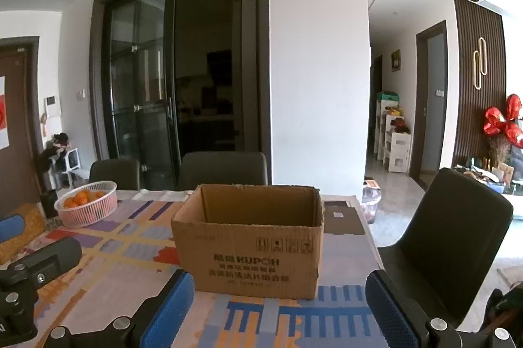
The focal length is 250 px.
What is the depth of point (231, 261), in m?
0.38
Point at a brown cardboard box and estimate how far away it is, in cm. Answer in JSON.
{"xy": [241, 240], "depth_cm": 35.4}
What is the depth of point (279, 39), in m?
1.25
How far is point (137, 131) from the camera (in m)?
1.74
